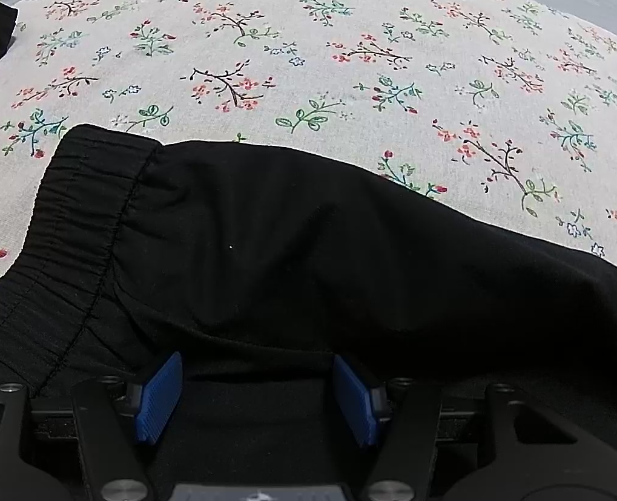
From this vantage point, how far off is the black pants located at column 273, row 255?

Around 13.5 cm

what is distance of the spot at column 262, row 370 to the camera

Around 13.6 cm

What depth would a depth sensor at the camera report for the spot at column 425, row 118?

Around 23.7 cm

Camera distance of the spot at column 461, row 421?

Around 9.2 cm

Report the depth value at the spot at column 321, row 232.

Around 13.8 cm

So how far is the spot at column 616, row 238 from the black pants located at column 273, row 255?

Around 19.0 cm

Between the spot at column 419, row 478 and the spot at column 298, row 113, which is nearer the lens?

The spot at column 419, row 478

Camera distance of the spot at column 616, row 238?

Around 20.2 cm

